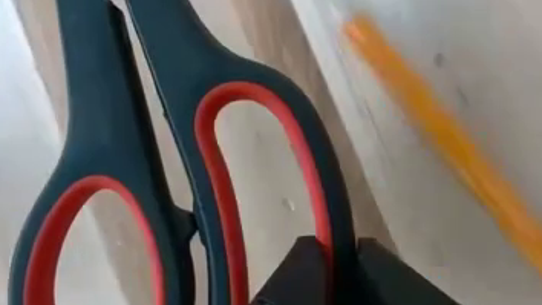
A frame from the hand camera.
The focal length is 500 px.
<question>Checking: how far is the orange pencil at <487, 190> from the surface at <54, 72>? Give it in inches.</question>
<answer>5.4</answer>
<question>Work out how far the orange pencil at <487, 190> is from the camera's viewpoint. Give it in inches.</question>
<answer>4.8</answer>
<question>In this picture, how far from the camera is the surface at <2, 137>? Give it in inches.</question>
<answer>6.8</answer>
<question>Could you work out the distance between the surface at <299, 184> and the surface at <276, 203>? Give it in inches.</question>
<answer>0.3</answer>
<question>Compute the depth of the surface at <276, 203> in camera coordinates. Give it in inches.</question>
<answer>5.6</answer>
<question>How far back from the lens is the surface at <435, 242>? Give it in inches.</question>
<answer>5.0</answer>
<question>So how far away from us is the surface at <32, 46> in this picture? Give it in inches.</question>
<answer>6.7</answer>
